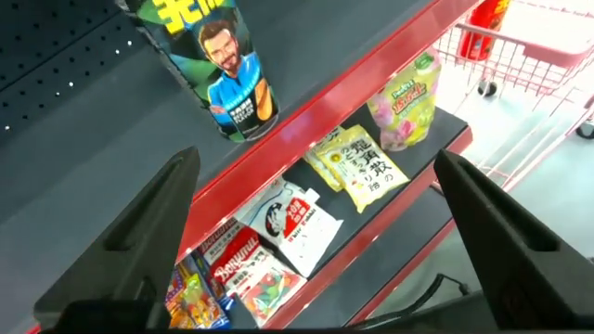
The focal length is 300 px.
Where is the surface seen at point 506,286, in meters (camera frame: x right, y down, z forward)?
(0.059, 0.032, 0.085)

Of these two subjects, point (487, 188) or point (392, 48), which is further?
point (392, 48)

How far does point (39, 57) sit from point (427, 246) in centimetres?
104.0

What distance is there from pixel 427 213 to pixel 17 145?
1.04 m

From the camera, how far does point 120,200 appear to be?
0.29 meters

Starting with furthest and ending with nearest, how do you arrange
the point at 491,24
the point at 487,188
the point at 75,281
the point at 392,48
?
the point at 491,24 > the point at 392,48 > the point at 487,188 > the point at 75,281

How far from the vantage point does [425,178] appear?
2.278 ft

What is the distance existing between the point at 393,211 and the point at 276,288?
0.981 ft

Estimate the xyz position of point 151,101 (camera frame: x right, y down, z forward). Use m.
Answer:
(-0.172, -0.086, 0.369)

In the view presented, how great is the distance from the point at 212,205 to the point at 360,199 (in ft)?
1.43

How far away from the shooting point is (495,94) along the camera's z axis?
1248mm

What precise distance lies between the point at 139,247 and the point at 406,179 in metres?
0.65

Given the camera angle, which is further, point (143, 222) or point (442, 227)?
point (442, 227)

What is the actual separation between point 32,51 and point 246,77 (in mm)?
340

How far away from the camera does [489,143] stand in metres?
1.16

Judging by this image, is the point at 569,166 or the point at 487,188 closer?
the point at 487,188

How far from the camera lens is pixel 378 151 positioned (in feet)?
2.31

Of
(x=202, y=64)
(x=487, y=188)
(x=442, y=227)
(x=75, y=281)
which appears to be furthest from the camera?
(x=442, y=227)

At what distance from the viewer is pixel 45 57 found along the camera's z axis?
39.8 cm

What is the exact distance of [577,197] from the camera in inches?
40.09

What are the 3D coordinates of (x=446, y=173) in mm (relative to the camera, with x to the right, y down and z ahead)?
(59, 0, 117)

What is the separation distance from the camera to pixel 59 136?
0.39 meters

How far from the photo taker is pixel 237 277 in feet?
2.05
